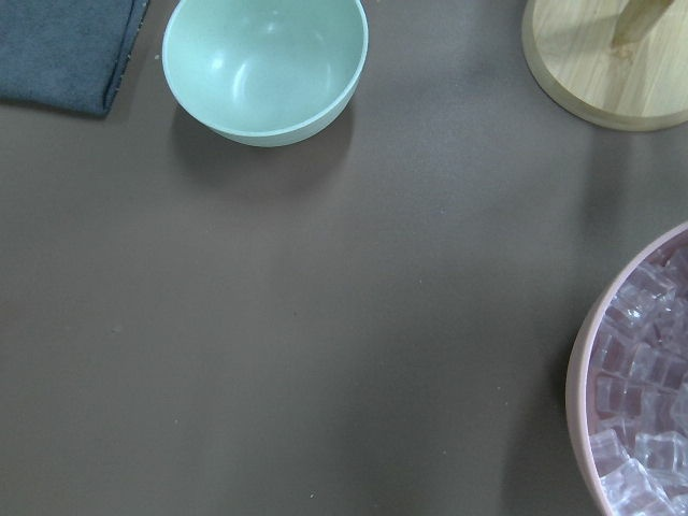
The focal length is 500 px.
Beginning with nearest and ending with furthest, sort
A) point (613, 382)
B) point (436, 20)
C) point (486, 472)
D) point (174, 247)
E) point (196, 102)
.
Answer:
point (613, 382) < point (486, 472) < point (196, 102) < point (174, 247) < point (436, 20)

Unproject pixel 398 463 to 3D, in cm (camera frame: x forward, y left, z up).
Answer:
(31.2, -3.4, -13.1)

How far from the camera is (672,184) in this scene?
33.6 centimetres

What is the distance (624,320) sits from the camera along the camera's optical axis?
267mm

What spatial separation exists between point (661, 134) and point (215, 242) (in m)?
0.32

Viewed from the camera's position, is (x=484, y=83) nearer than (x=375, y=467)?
No

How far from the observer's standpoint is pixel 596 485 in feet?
0.70

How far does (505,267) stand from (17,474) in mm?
353

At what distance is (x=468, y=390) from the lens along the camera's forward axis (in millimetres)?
318

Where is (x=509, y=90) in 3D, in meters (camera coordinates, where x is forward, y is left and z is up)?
(0.360, -0.120, 0.120)

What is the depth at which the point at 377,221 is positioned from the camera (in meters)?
0.35

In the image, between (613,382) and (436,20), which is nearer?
(613,382)

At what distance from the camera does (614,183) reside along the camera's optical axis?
340 mm

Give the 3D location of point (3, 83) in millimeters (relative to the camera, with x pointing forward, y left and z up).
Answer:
(379, 262, 133)

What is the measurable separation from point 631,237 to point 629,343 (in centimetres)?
9.0

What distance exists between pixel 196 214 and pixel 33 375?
0.513 ft

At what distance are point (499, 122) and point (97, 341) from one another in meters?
0.32

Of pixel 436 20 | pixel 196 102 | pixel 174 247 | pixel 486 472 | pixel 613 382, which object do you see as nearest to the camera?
pixel 613 382

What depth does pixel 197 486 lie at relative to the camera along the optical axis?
1.041 ft

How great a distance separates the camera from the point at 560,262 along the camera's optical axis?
0.33 meters

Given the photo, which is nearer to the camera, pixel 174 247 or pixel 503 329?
pixel 503 329

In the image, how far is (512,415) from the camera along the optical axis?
31.3 cm

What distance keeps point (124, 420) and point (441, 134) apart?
29.3 cm
